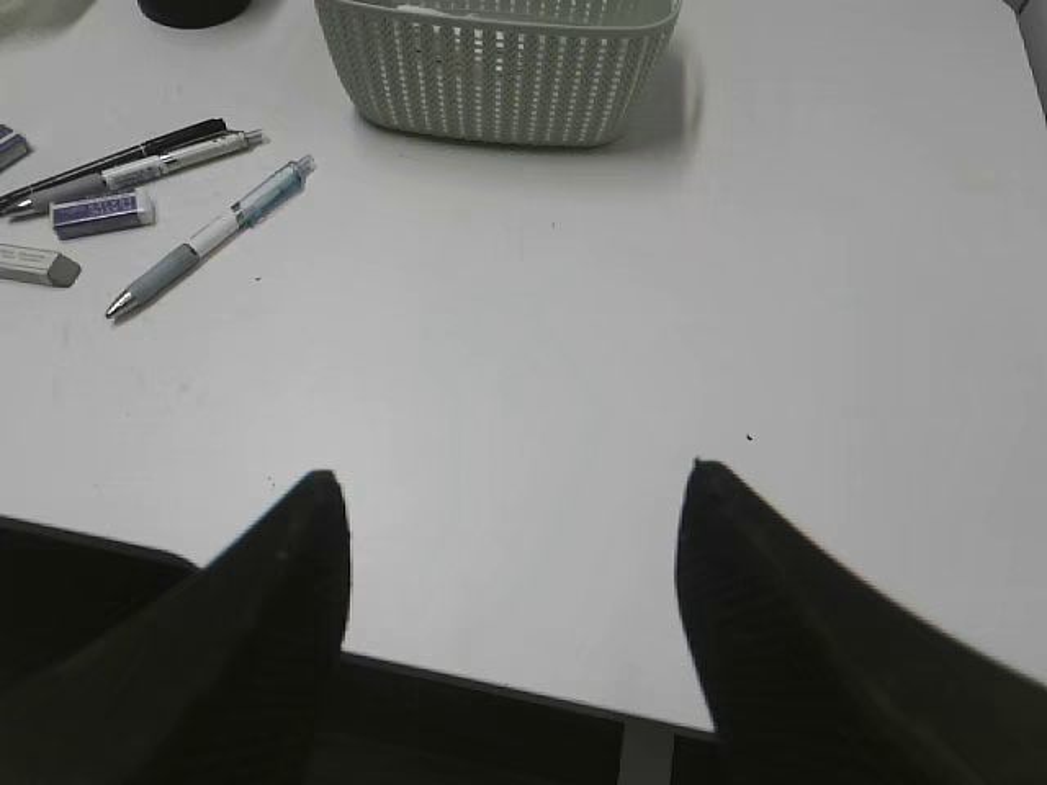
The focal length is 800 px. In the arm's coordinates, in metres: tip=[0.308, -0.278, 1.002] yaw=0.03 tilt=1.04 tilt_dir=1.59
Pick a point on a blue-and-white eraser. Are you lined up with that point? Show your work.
Blue-and-white eraser: pixel (115, 211)
Where the gripper would land if it went straight down: (506, 774)
Error right in the image ≈ -0.208 m
Error up in the image ≈ 0.274 m
Image right, in the arm's axes = (cos(yaw), sin(yaw)) = (cos(0.03), sin(0.03)) = (1.000, 0.030)
Image up, in the arm's axes = (-sin(yaw), cos(yaw)) = (-0.030, 1.000)
Move = error right * image right + error up * image up = -0.208 * (1.000, 0.030) + 0.274 * (-0.030, 1.000) = (-0.216, 0.268) m
Goal = tip + move = (0.308, -0.278) + (-0.216, 0.268) = (0.092, -0.010) m
Length of the move = sqrt((-0.216)^2 + 0.268^2) = 0.344 m
Lined up (within 0.02 m)? 0.344 >= 0.02, so no
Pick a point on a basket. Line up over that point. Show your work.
Basket: pixel (511, 72)
Where the gripper would land if it went straight down: (506, 774)
Error right in the image ≈ 0.005 m
Error up in the image ≈ 0.333 m
Image right, in the arm's axes = (cos(yaw), sin(yaw)) = (cos(0.03), sin(0.03)) = (1.000, 0.030)
Image up, in the arm's axes = (-sin(yaw), cos(yaw)) = (-0.030, 1.000)
Move = error right * image right + error up * image up = 0.005 * (1.000, 0.030) + 0.333 * (-0.030, 1.000) = (-0.005, 0.333) m
Goal = tip + move = (0.308, -0.278) + (-0.005, 0.333) = (0.303, 0.055) m
Length of the move = sqrt((-0.005)^2 + 0.333^2) = 0.333 m
Lined up before moving (within 0.02 m)? 0.333 >= 0.02, so no
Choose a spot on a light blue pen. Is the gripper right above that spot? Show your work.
Light blue pen: pixel (285, 183)
Where the gripper would land if it went straight down: (506, 774)
Error right in the image ≈ -0.124 m
Error up in the image ≈ 0.305 m
Image right, in the arm's axes = (cos(yaw), sin(yaw)) = (cos(0.03), sin(0.03)) = (1.000, 0.030)
Image up, in the arm's axes = (-sin(yaw), cos(yaw)) = (-0.030, 1.000)
Move = error right * image right + error up * image up = -0.124 * (1.000, 0.030) + 0.305 * (-0.030, 1.000) = (-0.133, 0.301) m
Goal = tip + move = (0.308, -0.278) + (-0.133, 0.301) = (0.175, 0.023) m
Length of the move = sqrt((-0.133)^2 + 0.301^2) = 0.329 m
Lined up (within 0.02 m)? 0.329 >= 0.02, so no
